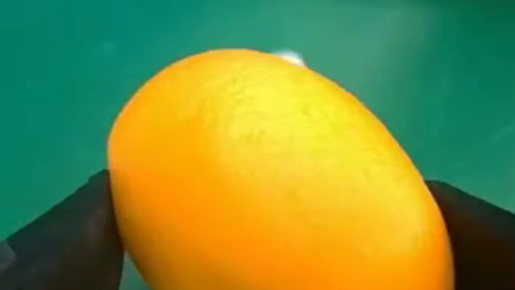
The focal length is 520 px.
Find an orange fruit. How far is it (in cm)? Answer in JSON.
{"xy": [280, 221], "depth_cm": 7.9}
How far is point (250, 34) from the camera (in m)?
0.19
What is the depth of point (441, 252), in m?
0.08
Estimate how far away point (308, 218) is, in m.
0.08
